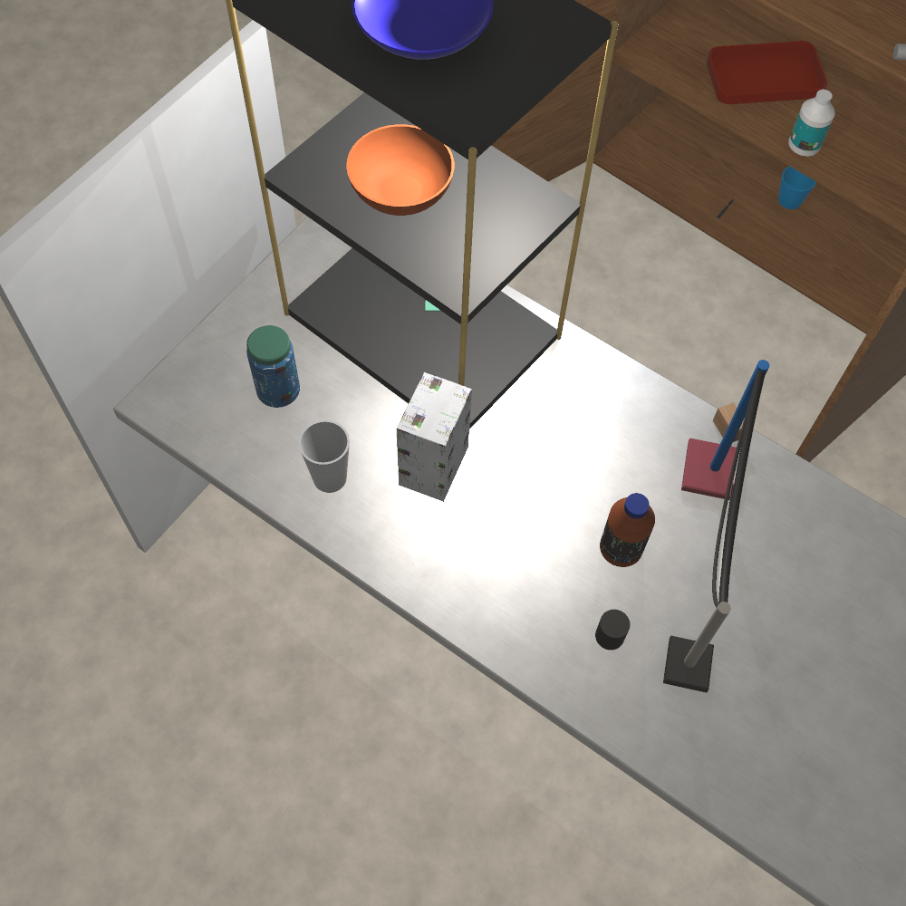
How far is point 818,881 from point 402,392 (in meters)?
0.83

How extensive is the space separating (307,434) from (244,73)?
466 mm

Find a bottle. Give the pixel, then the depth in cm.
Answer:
[627, 530], 147.1 cm

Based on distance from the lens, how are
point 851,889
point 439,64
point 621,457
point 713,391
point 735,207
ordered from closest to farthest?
1. point 439,64
2. point 851,889
3. point 621,457
4. point 713,391
5. point 735,207

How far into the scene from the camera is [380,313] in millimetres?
1727

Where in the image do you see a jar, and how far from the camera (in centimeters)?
(273, 366), 156.9 centimeters

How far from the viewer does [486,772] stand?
82.24 inches

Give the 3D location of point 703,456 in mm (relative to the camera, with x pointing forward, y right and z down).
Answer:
(1625, 353, 4)

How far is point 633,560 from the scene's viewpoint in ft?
5.07

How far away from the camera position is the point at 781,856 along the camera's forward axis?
138.5 cm

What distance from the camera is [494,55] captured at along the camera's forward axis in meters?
1.19

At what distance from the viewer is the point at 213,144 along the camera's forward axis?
1.73 metres

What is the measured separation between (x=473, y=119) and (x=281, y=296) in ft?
2.06

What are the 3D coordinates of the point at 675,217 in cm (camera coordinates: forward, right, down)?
(270.7, 52.1, -55.1)

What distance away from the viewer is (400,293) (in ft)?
5.72

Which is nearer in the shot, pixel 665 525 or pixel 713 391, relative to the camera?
pixel 665 525

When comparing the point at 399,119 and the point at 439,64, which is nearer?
the point at 439,64

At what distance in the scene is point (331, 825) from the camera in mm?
2039

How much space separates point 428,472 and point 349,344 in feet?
0.89
